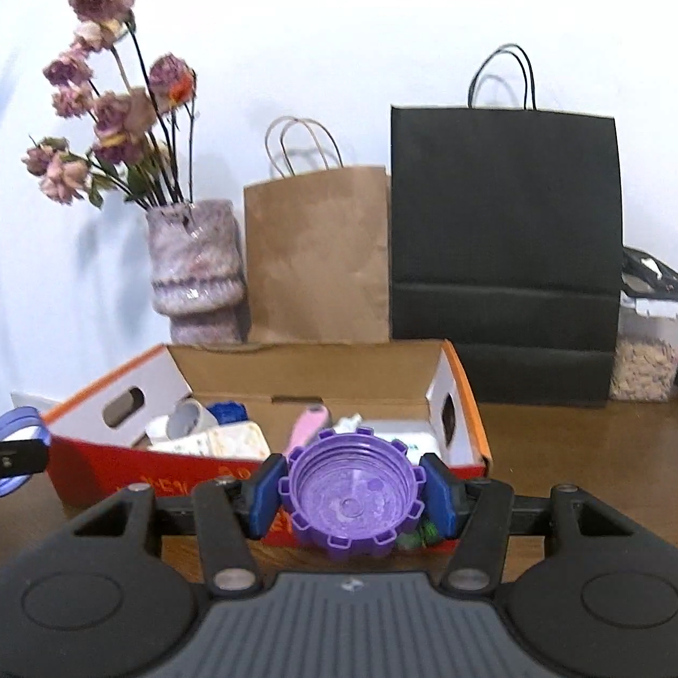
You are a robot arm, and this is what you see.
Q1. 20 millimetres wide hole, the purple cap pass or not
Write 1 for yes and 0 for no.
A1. 0

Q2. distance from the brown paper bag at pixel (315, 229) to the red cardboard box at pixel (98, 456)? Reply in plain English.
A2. It's about 362 millimetres.

